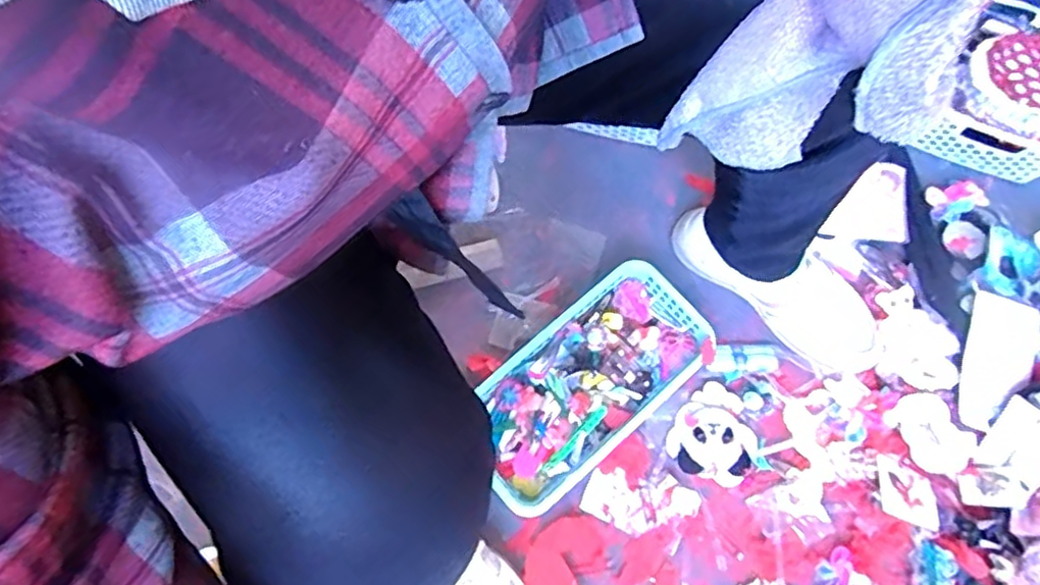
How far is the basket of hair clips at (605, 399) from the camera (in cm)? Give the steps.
Edge pixels: (493, 490), (691, 305)
Physical size ~ 27.8 cm
Size in pixels = sqrt((691 - 493)**2 + (490 - 305)**2) = 271 px
Focal length ~ 660 px
Depth = focal length * physical size / size in pixels = 660 * 27.8 / 271 = 67.7 cm
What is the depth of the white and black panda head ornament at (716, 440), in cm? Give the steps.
Edge pixels: (725, 386), (682, 471)
Physical size ~ 9.7 cm
Size in pixels = sqrt((725 - 682)**2 + (471 - 386)**2) = 95 px
Depth = focal length * physical size / size in pixels = 660 * 9.7 / 95 = 67.4 cm
